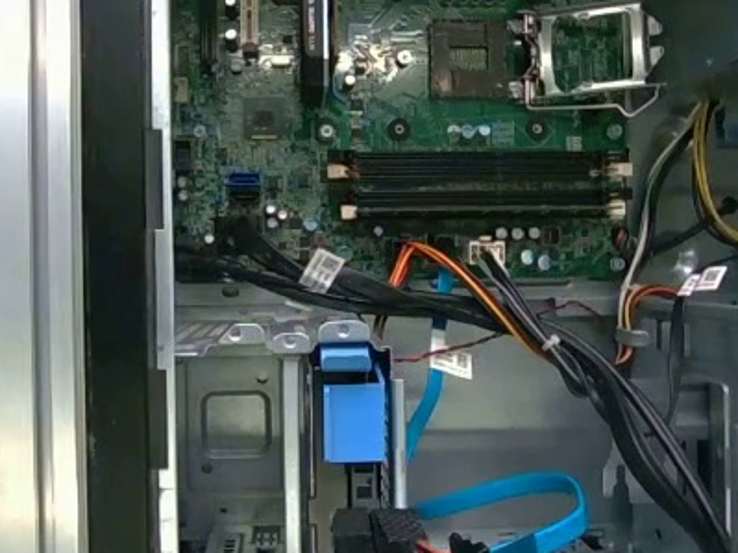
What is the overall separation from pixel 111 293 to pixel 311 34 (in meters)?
0.155

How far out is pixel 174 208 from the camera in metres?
0.379

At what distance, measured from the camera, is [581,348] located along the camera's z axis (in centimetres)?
34.6

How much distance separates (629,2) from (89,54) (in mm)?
282

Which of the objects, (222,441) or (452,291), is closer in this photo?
(452,291)

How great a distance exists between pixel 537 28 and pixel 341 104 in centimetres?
11.3

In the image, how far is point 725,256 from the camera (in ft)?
1.380

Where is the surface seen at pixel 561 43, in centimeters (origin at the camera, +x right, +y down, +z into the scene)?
(10.4, -12.7, 40.2)

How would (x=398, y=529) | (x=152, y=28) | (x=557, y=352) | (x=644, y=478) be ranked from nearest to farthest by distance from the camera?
(x=398, y=529), (x=152, y=28), (x=644, y=478), (x=557, y=352)

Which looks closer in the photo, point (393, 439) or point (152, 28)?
point (152, 28)

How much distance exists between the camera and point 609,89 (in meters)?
0.383

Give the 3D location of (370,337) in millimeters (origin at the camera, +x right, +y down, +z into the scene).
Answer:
(0, 21, 255)

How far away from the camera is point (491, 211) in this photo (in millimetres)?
386

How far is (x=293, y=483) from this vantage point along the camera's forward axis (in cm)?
25.0

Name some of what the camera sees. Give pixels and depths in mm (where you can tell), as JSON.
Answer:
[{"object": "blue SATA cable", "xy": [522, 485]}, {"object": "disk", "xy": [352, 420], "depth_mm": 249}]

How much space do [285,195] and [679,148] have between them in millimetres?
212

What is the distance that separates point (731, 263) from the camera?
1.367 feet

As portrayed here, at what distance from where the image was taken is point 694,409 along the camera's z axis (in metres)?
0.420
